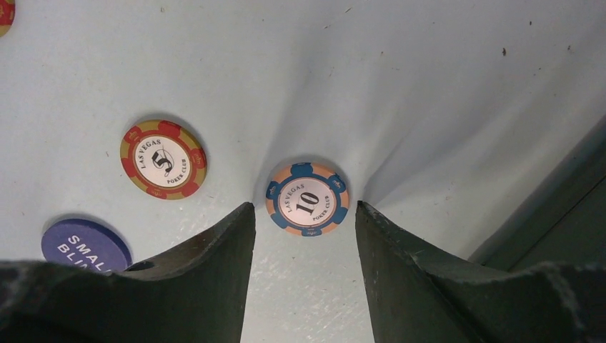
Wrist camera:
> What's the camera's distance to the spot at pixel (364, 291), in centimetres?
18 centimetres
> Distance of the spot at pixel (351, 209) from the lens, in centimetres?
15 centimetres
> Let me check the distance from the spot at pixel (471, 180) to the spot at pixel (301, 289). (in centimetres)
11 centimetres
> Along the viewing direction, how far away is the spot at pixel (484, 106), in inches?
5 inches
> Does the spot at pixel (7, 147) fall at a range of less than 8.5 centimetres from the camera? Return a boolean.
False
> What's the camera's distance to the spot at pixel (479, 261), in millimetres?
160 millimetres
